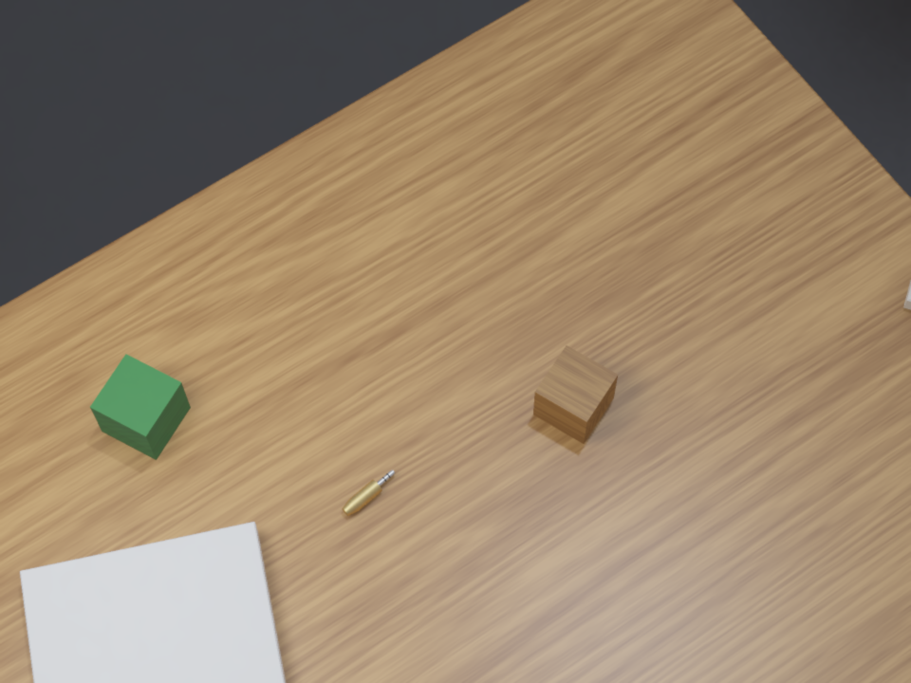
From where the picture was taken, the spot at (532, 639) is about 113.8 cm away.
In the real scene, the block at pixel (574, 394) and the spot at (767, 199) are separated by 21.6 cm, point to point.
The camera sees the cube at pixel (140, 406) at a depth of 116.0 cm.
Along the camera's viewing axis, the spot at (165, 407) is 116.1 cm out.
As far as I can tell, the spot at (262, 682) is 110.8 cm from the camera.
The depth of the plug at pixel (365, 494) is 116.9 cm.
The distance between the lens and the spot at (253, 658) is 111.4 cm.
